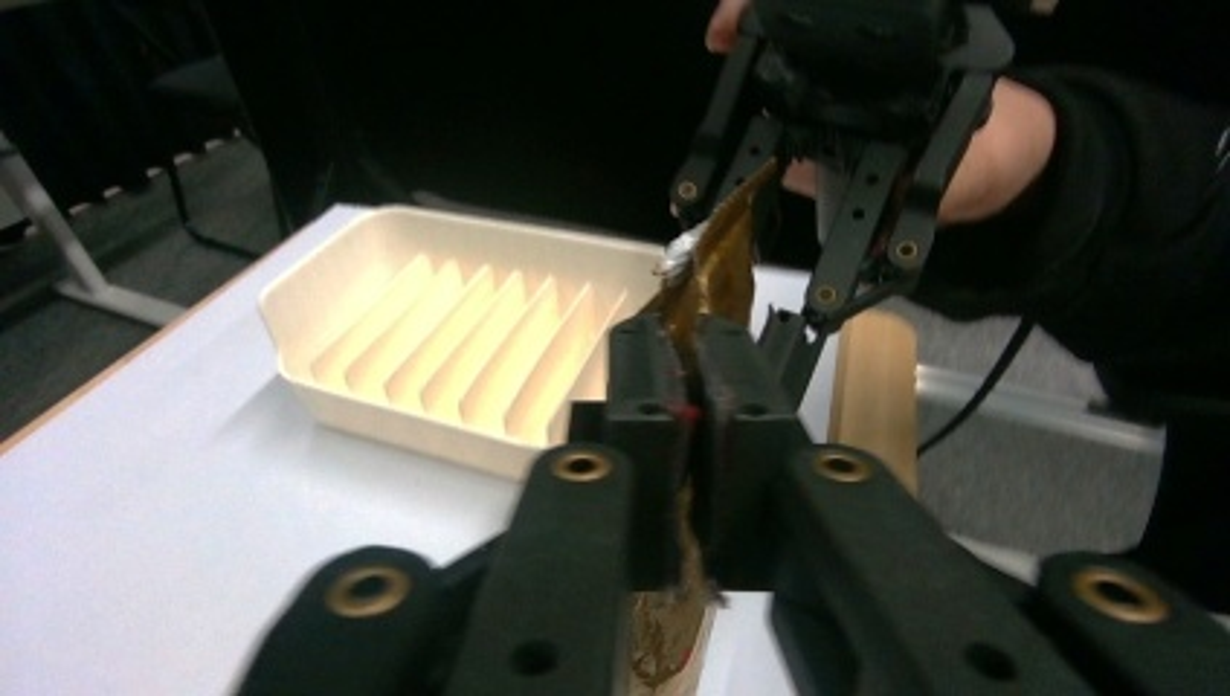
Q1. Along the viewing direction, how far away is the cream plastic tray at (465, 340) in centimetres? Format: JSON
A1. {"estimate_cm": 38.1}

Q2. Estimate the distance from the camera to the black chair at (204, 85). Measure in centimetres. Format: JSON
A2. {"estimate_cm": 153.0}

